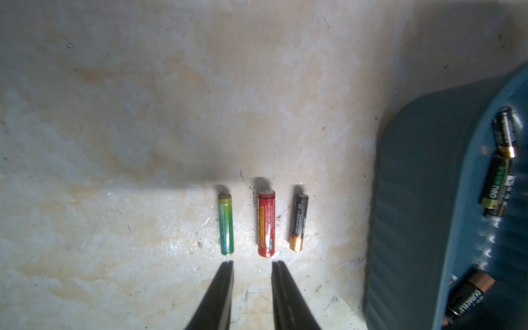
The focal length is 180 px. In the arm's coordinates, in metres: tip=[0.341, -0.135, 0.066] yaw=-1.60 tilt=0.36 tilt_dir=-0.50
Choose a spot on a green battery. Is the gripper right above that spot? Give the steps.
Green battery: pixel (225, 225)
Going straight down, the gripper lands at: (246, 223)
Gap right in the picture ≈ -0.016 m
Gap up in the picture ≈ 0.005 m
Picture right, in the arm's axes = (cos(yaw), sin(yaw)) = (cos(-1.60), sin(-1.60)) = (-0.029, -1.000)
Picture up, in the arm's axes = (-sin(yaw), cos(yaw)) = (1.000, -0.029)
Move = gap right × picture right + gap up × picture up = -0.016 × (-0.029, -1.000) + 0.005 × (1.000, -0.029) = (0.005, 0.016) m
New position = tip + move = (0.341, -0.135) + (0.005, 0.016) = (0.346, -0.119) m
Distance to move = √(0.005² + 0.016²) = 0.017 m
Lined up (within 0.02 m)? 0.017 < 0.02, so yes
